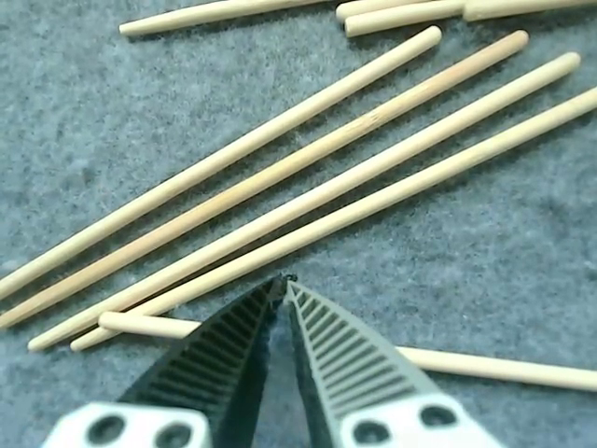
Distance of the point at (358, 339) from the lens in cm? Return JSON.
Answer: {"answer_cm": 9.8}
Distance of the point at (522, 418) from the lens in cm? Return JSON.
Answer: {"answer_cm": 12.5}
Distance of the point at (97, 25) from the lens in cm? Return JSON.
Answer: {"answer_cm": 14.8}
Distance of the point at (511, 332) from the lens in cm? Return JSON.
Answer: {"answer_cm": 12.7}
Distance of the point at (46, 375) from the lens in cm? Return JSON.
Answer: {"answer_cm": 14.1}
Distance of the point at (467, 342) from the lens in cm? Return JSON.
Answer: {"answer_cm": 12.8}
